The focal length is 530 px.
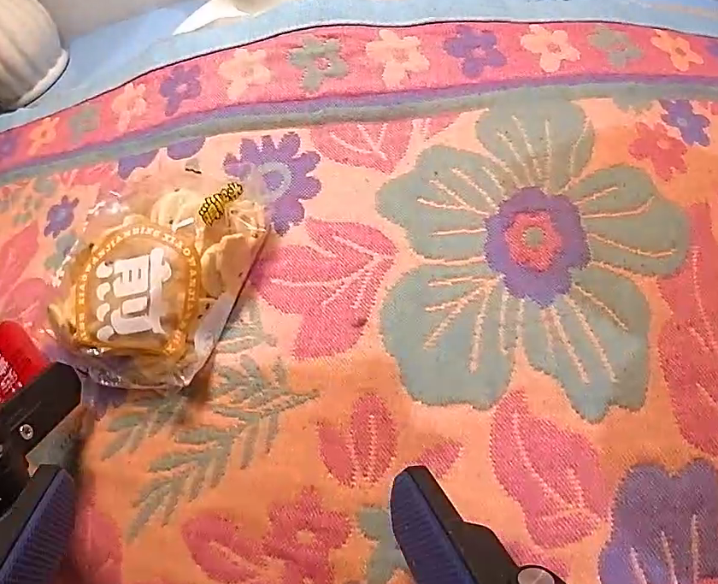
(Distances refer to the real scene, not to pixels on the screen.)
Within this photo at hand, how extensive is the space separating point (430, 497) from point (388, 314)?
0.083 meters

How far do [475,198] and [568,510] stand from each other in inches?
4.42

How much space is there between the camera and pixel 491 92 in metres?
0.211

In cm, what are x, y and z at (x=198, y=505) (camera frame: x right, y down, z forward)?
(-5.0, 7.0, 15.6)

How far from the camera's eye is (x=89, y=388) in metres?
0.187

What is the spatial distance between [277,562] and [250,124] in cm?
18.2

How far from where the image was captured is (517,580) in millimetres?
77

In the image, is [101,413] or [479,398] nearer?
[479,398]

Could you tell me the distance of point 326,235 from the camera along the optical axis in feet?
0.654

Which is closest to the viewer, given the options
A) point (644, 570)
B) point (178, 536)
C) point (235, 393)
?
point (644, 570)

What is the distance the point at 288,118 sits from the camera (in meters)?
0.226

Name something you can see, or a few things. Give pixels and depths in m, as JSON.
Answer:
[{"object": "red pack", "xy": [3, 362], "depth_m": 0.186}, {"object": "cracker bag", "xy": [146, 293], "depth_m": 0.164}]

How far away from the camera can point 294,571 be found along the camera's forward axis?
142mm

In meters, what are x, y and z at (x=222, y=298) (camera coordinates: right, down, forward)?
(-0.048, 0.002, 0.183)

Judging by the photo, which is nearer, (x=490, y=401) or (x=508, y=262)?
(x=490, y=401)

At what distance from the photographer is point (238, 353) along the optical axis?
0.598 feet

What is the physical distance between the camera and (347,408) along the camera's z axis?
0.543 feet

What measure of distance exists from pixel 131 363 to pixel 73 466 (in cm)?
5.2
